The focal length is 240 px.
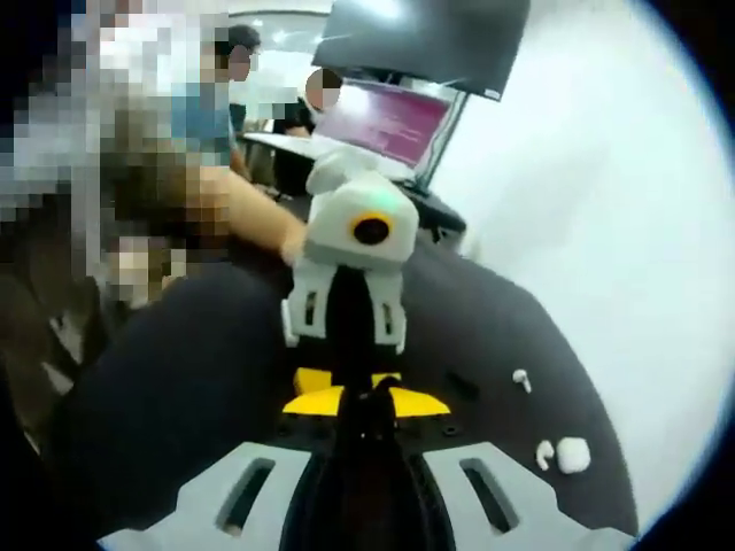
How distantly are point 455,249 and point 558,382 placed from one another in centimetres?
103.0

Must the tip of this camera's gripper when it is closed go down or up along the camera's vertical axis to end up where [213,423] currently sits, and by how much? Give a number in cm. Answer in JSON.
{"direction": "down", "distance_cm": 2.9}

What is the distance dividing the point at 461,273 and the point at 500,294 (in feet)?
0.347

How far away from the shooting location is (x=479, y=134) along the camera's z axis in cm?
127.3

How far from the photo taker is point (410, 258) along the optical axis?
42.6 cm

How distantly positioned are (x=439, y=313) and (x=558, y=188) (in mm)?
683

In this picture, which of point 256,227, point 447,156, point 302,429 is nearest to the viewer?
point 302,429

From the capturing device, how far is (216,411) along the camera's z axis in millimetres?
107

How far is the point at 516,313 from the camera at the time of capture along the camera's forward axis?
0.416 m

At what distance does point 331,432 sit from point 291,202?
465mm

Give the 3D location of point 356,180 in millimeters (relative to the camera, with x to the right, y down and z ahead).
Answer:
(-8, -64, 153)

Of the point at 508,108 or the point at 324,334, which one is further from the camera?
the point at 508,108

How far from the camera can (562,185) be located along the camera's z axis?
555 mm

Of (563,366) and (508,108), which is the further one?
(508,108)

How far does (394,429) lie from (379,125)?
660mm

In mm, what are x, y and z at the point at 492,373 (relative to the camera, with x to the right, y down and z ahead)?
(141, 110, 235)

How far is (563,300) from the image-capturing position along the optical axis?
486mm

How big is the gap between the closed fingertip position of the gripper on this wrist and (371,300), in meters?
0.064

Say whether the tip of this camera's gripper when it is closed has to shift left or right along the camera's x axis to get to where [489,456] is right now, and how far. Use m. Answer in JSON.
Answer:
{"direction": "right", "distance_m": 0.023}

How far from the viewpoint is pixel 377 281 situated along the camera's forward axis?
0.188m

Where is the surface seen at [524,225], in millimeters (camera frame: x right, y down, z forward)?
(563, -186, 732)

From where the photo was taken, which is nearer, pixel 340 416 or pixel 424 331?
pixel 340 416

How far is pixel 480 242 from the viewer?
100.7cm

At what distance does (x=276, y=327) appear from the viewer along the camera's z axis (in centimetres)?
18.6

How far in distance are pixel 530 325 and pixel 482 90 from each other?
0.492 meters

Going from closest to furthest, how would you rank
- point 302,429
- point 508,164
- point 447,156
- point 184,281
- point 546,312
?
point 302,429 < point 184,281 < point 546,312 < point 508,164 < point 447,156

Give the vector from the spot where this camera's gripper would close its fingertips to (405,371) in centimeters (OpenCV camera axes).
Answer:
(2.2, 2.7, 7.1)
